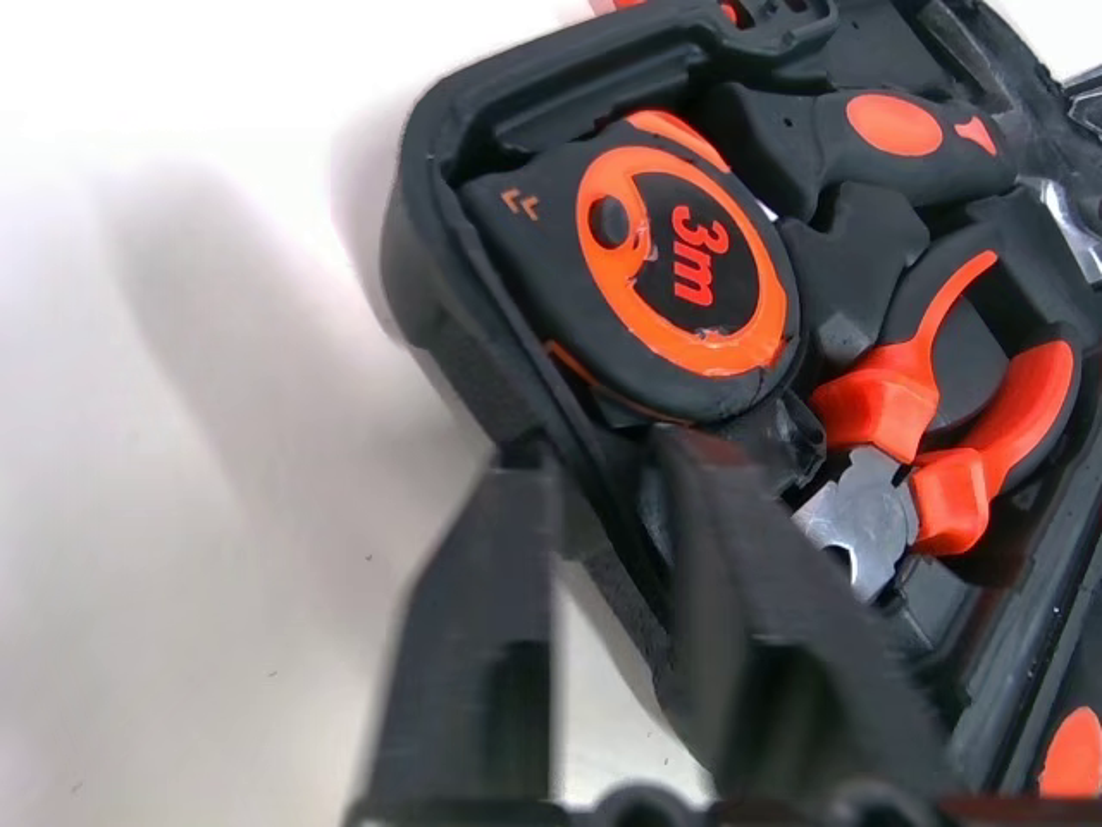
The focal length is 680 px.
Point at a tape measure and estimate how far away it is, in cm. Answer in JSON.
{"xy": [644, 262], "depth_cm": 10.8}
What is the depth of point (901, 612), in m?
0.12
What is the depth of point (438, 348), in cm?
10.3
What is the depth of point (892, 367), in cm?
13.1
